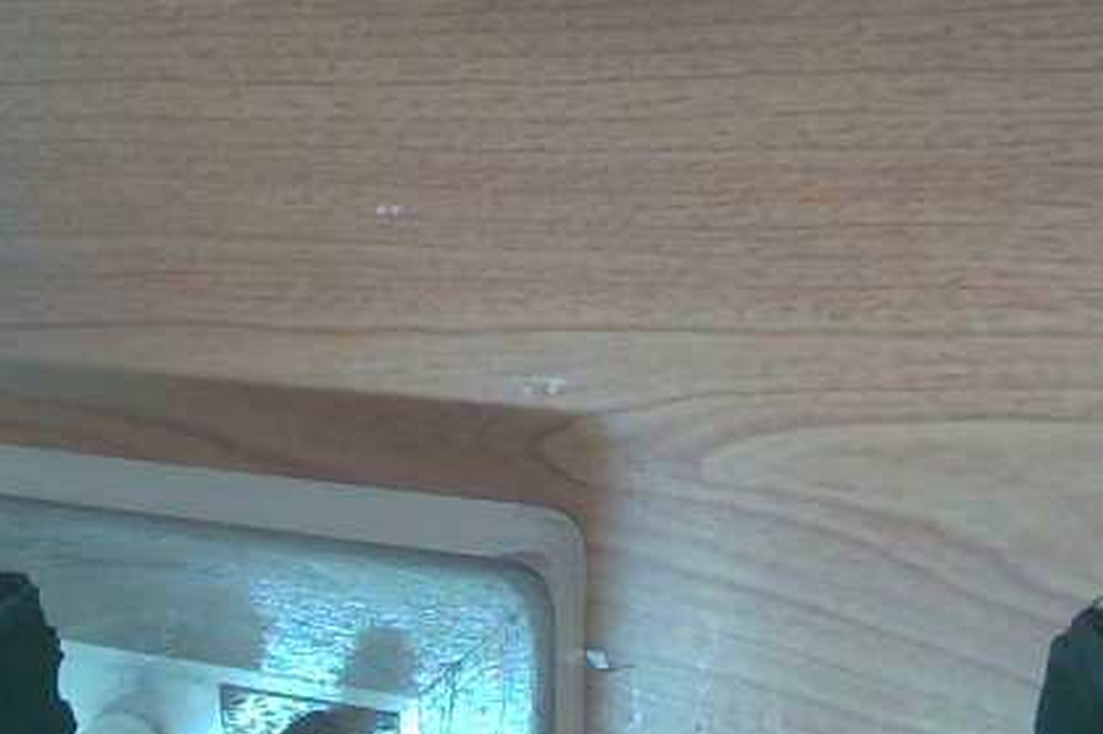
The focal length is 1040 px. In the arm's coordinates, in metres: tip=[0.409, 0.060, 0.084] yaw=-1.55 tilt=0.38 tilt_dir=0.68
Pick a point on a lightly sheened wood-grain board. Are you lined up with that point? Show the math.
Lightly sheened wood-grain board: at (812, 156)
Spot straight below the gripper: (667, 434)
Gap right in the picture ≈ 0.021 m
Gap up in the picture ≈ 0.044 m
Picture right, in the arm's axes = (cos(yaw), sin(yaw)) = (cos(-1.55), sin(-1.55)) = (0.021, -1.000)
Picture up, in the arm's axes = (-sin(yaw), cos(yaw)) = (1.000, 0.021)
Move = gap right × picture right + gap up × picture up = 0.021 × (0.021, -1.000) + 0.044 × (1.000, 0.021) = (0.044, -0.020) m
Goal = tip + move = (0.409, 0.060) + (0.044, -0.020) = (0.453, 0.040) m
Distance to move = √(0.044² + (-0.020)²) = 0.048 m
Lined up (within 0.02 m)? 0.048 ≥ 0.02, so no
